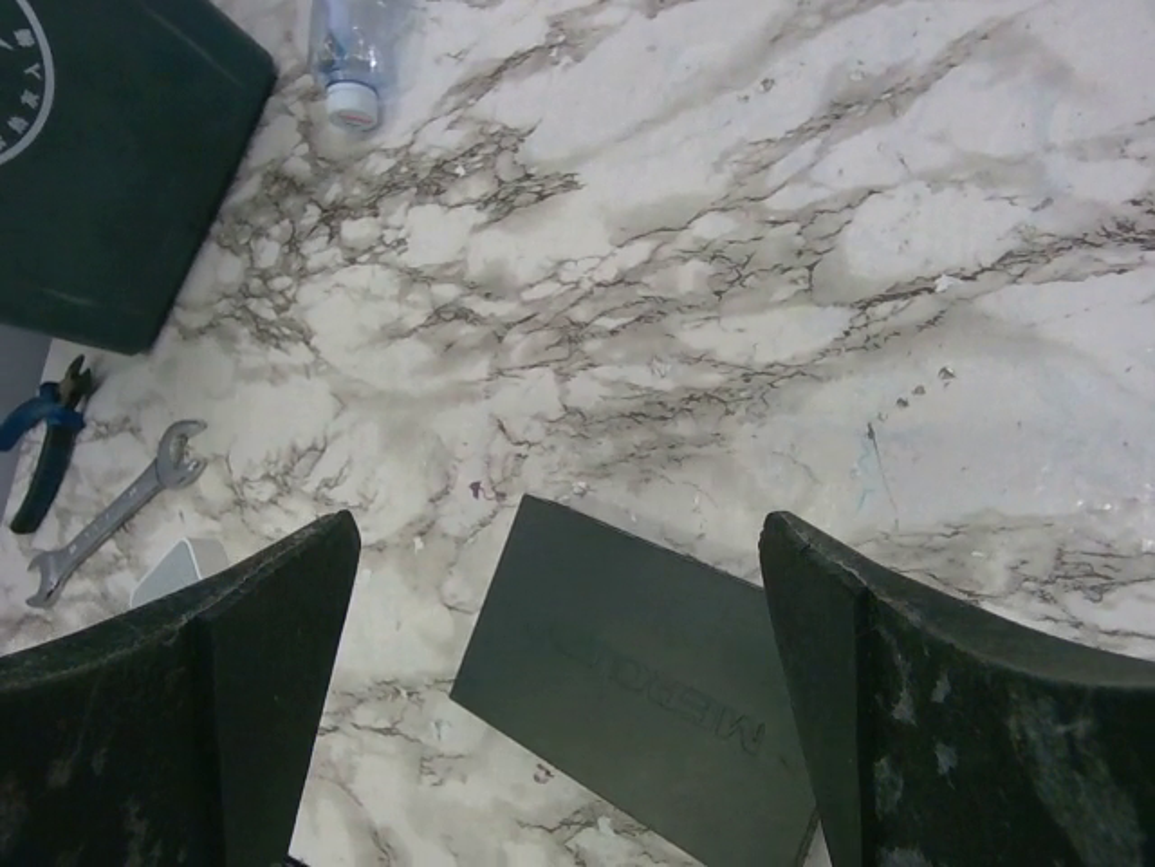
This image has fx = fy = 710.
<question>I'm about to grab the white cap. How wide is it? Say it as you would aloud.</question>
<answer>three centimetres</answer>
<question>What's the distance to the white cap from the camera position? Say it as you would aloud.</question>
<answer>forty-five centimetres</answer>
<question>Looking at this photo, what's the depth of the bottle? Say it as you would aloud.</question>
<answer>forty-seven centimetres</answer>
